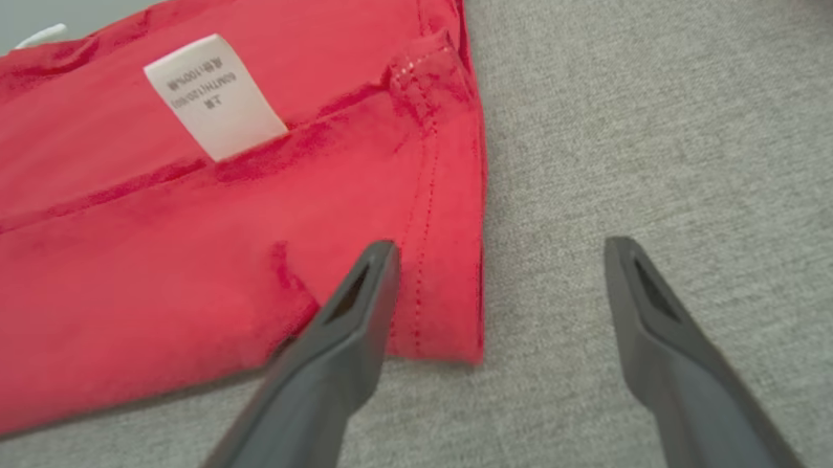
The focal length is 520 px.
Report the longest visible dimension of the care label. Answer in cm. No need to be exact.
Along its longest axis, the care label measures 3 centimeters.
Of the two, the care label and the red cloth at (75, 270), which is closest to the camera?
Between the red cloth at (75, 270) and the care label, the nearer to the camera turns out to be the care label.
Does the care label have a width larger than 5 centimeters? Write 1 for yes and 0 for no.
0
